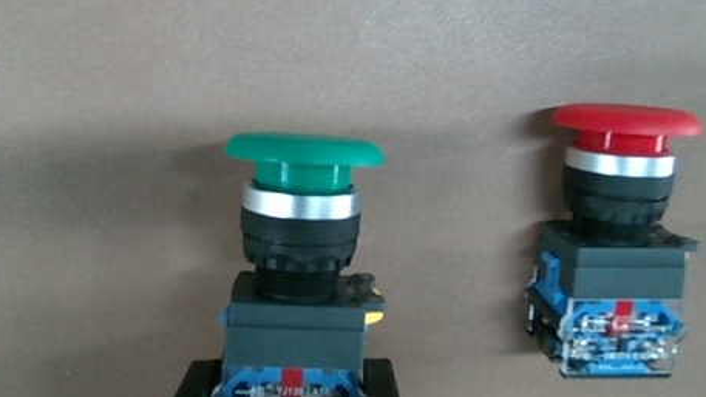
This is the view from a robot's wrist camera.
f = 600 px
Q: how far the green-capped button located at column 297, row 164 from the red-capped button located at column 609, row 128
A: Around 9 centimetres
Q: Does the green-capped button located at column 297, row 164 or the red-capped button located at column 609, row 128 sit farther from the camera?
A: The red-capped button
